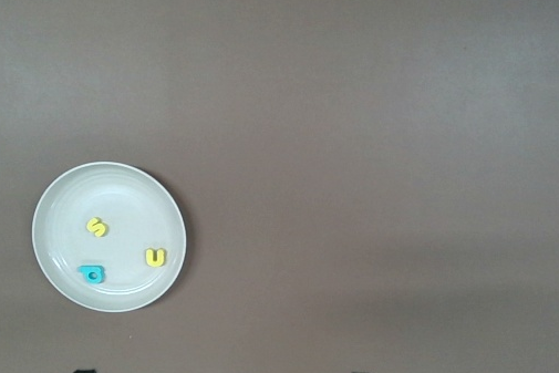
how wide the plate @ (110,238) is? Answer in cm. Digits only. 20
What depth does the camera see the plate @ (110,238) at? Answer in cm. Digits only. 57
